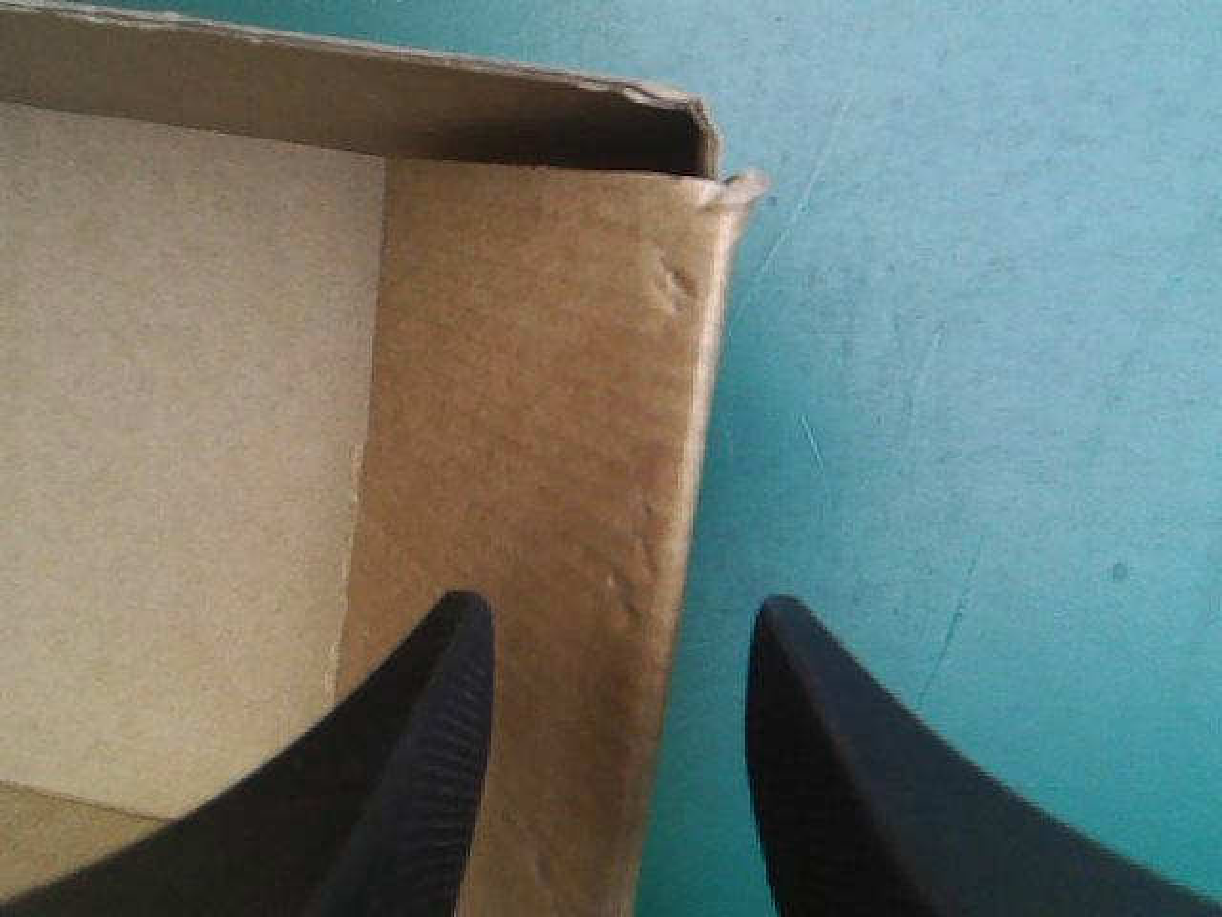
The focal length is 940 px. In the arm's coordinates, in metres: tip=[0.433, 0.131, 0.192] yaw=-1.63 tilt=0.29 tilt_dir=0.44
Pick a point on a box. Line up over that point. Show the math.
Box: at (363, 314)
Spot straight below the gripper: (619, 661)
Error right in the image ≈ -0.075 m
Error up in the image ≈ 0.044 m
Image right, in the arm's axes = (cos(yaw), sin(yaw)) = (cos(-1.63), sin(-1.63)) = (-0.059, -0.998)
Image up, in the arm's axes = (-sin(yaw), cos(yaw)) = (0.998, -0.059)
Move = error right × image right + error up × image up = -0.075 × (-0.059, -0.998) + 0.044 × (0.998, -0.059) = (0.048, 0.072) m
New position = tip + move = (0.433, 0.131) + (0.048, 0.072) = (0.481, 0.203) m
Distance to move = √(0.048² + 0.072²) = 0.087 m
Lined up already (within 0.02 m)? 0.087 ≥ 0.02, so no
